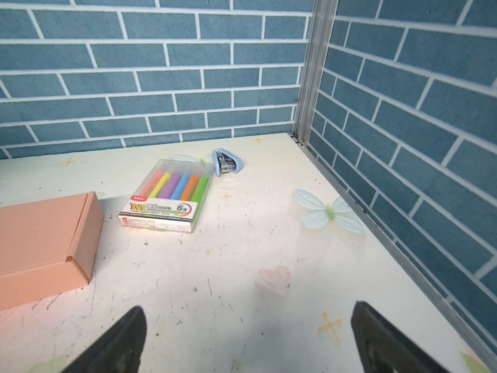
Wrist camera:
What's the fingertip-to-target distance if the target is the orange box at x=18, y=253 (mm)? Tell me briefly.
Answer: It's 259 mm.
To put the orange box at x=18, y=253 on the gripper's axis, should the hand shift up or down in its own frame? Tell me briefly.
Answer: It's down.
